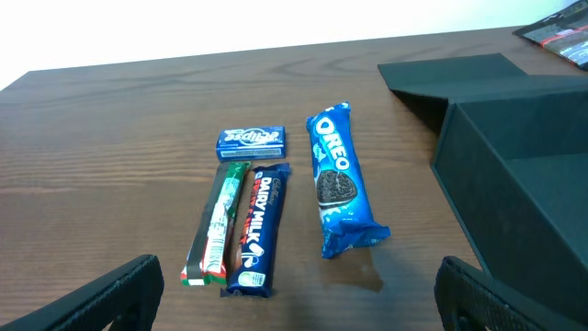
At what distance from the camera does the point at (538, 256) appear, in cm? Estimated at 17.5 centimetres.
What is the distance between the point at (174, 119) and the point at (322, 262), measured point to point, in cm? approx 30.0 centimetres
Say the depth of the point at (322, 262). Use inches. The point at (322, 262) sits about 9.8 inches away.
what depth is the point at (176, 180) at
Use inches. Around 13.1 inches.
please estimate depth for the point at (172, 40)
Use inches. Roughly 23.0 inches.
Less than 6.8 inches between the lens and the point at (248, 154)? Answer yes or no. No.
